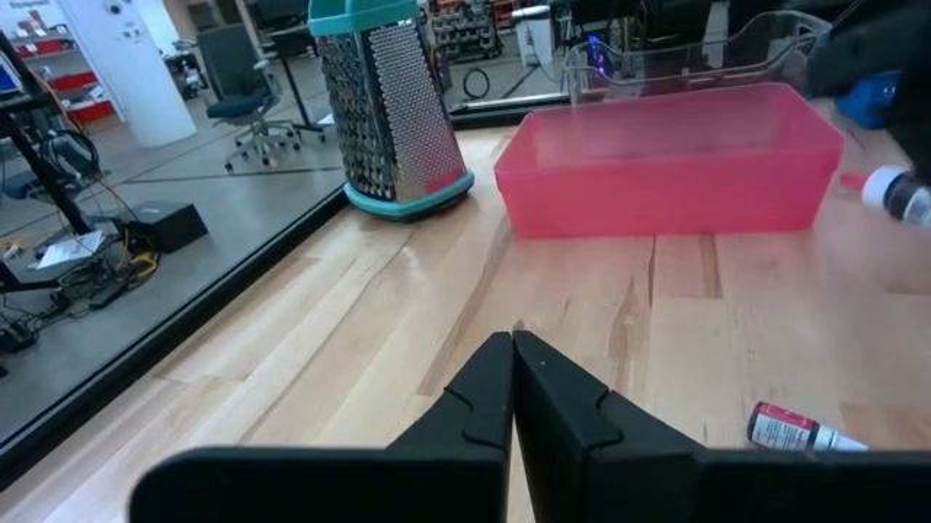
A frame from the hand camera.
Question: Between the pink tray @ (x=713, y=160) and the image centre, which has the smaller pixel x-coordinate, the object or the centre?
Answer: The centre.

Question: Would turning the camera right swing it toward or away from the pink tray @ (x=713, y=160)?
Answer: Toward.

